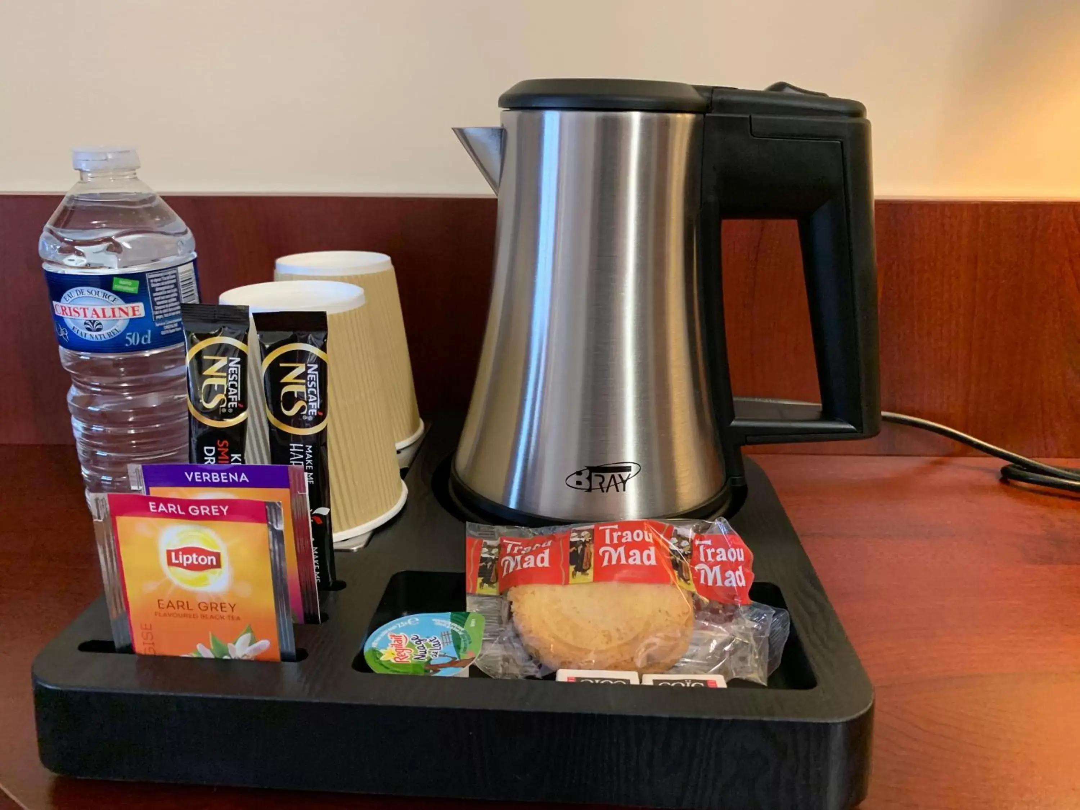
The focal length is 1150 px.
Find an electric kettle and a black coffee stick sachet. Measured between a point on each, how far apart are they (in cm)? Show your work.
Electric kettle: pixel (656, 293), depth ~ 43.0 cm
Black coffee stick sachet: pixel (300, 414), depth ~ 39.9 cm
Gap across the image ~ 13.5 cm
Depth gap = 43.0 - 39.9 = 3.1 cm
Distance = sqrt(gap across the image**2 + depth gap**2) = sqrt(13.5**2 + 3.1**2) = 13.9 cm
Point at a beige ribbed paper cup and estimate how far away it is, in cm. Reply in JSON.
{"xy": [348, 402], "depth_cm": 43.9}
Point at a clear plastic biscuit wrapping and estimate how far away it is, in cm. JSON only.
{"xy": [621, 599], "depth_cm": 40.7}
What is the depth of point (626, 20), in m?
0.551
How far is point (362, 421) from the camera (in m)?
0.447
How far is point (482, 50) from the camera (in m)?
0.559
